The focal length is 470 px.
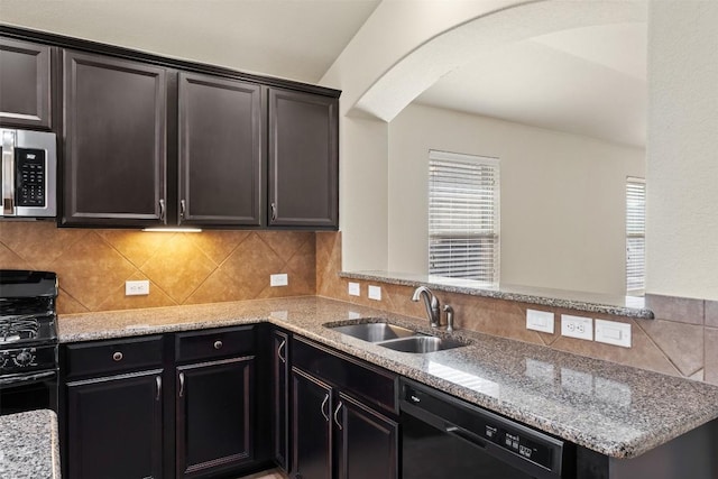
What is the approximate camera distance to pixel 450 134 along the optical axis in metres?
4.31

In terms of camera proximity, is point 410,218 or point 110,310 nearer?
point 110,310

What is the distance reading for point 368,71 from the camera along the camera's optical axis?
307 cm

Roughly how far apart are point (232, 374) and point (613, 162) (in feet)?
17.0

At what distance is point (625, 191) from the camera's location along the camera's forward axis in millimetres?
5879

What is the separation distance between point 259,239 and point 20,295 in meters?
1.46

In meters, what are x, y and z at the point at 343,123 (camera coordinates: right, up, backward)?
(-0.11, 0.82, -3.35)

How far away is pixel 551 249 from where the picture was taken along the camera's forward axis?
5.04m

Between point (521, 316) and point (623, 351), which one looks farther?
point (521, 316)

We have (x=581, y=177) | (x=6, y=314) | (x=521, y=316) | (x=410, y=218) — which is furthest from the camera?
(x=581, y=177)

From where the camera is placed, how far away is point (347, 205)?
334 cm

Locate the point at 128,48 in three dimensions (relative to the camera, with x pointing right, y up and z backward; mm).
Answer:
(-1311, 1084, -2668)

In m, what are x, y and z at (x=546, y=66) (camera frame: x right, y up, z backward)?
(1.53, 1.41, -3.82)

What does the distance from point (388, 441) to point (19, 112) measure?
2370 millimetres

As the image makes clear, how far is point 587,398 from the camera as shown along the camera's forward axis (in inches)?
54.6

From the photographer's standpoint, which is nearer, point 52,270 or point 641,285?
point 52,270

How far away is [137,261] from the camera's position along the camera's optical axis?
300cm

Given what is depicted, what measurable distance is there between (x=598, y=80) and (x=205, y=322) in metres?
3.83

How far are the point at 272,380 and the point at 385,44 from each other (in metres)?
2.17

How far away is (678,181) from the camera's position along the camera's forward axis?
158 cm

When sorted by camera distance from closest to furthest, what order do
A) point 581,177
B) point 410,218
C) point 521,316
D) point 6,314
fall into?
point 521,316 → point 6,314 → point 410,218 → point 581,177

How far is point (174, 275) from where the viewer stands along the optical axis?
3.12 m

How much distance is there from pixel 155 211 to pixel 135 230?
0.39 meters
